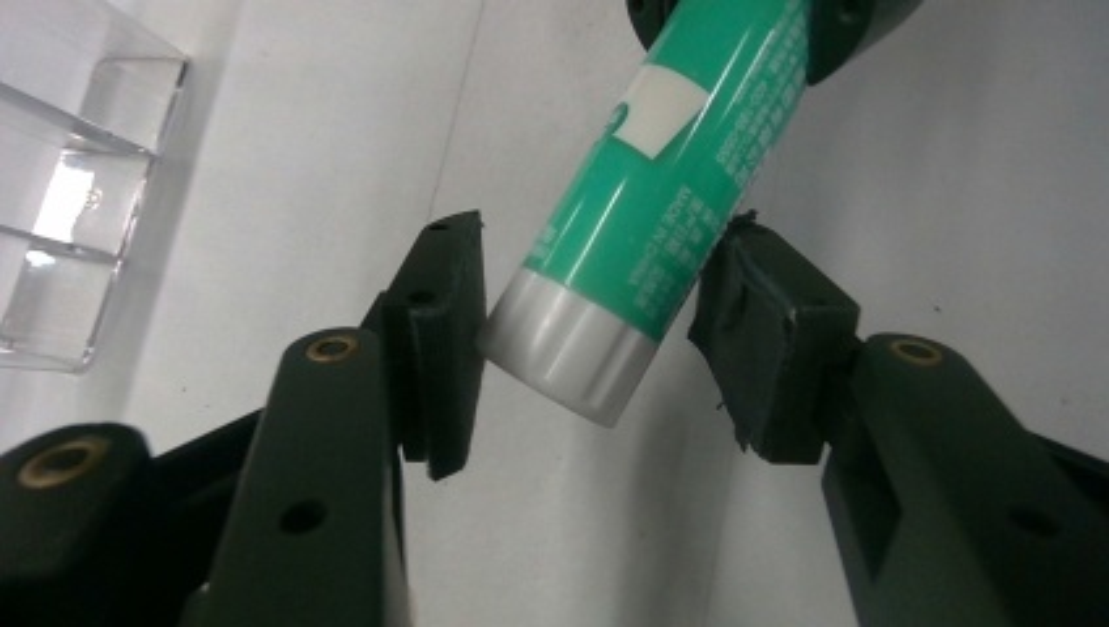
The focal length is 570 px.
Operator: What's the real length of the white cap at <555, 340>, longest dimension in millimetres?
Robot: 24 mm
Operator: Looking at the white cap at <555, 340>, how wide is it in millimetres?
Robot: 14 mm
